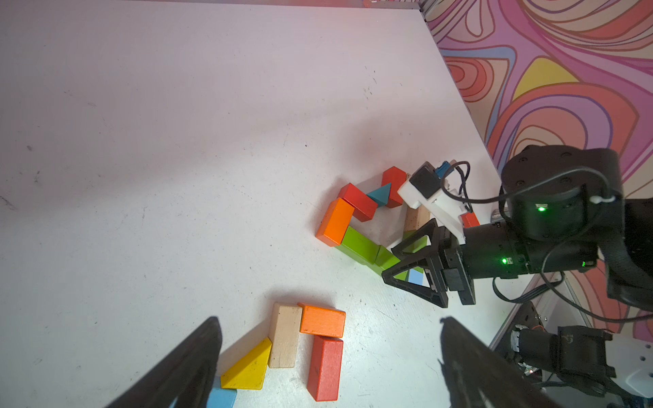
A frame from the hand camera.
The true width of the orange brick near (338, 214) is 0.036 metres.
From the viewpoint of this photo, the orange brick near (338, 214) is 0.330 metres away.
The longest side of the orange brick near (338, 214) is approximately 0.064 metres.
